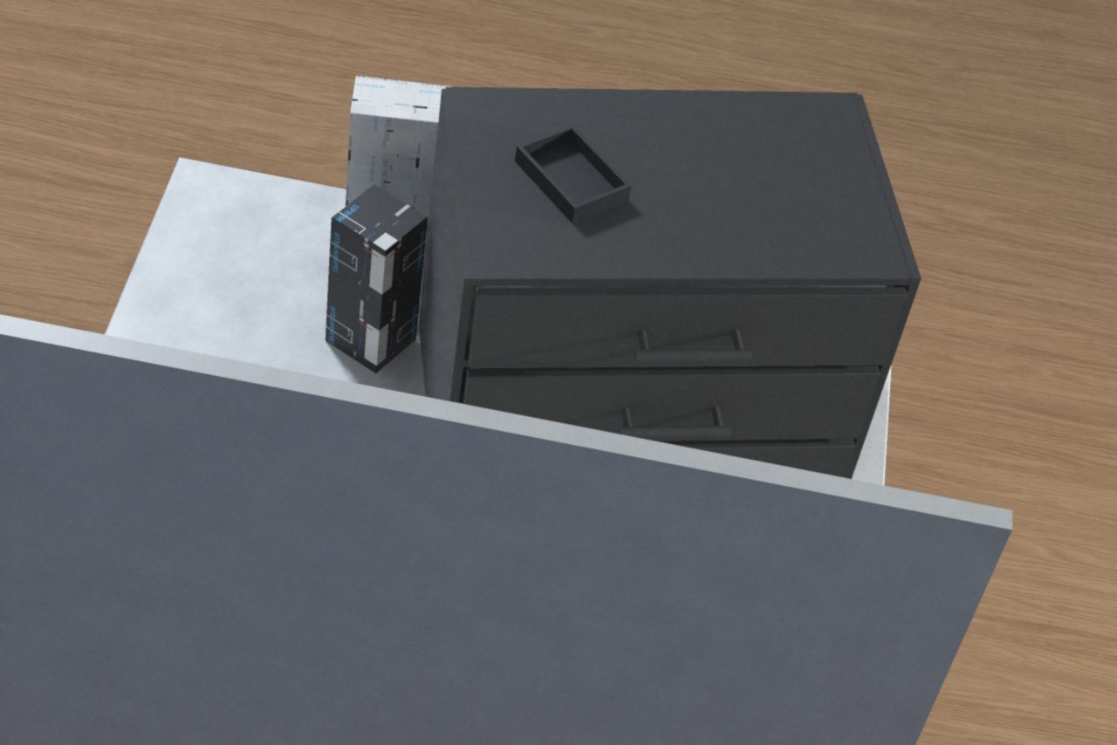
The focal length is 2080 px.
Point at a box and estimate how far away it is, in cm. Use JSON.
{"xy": [374, 277], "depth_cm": 221.5}
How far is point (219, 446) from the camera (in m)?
1.717
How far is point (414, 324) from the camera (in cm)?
233.2
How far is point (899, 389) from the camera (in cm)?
345.0
